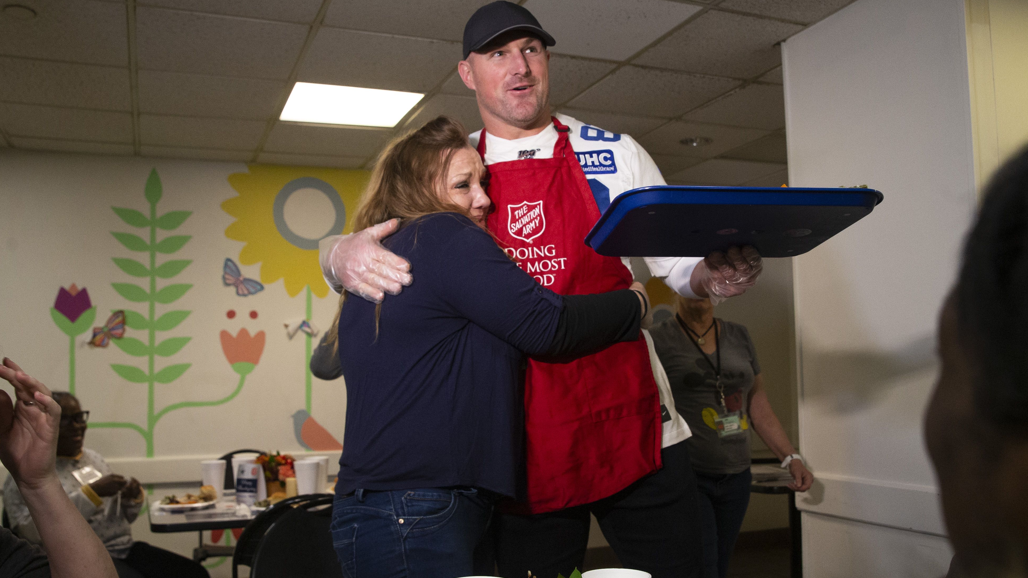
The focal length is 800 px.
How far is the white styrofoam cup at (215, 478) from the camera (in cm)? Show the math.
Edges: (220, 459), (217, 497)
True size ≈ 18.3 cm
Apparent size = √((220 - 217)² + (497 - 459)²) = 38 px
Depth = focal length × true size / apparent size = 800 × 18.3 / 38 = 385.3 cm
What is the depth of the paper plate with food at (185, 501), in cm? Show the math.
Edges: (152, 510), (217, 493)
True size ≈ 30.1 cm
Apparent size = √((217 - 152)² + (510 - 493)²) = 67 px
Depth = focal length × true size / apparent size = 800 × 30.1 / 67 = 359.4 cm
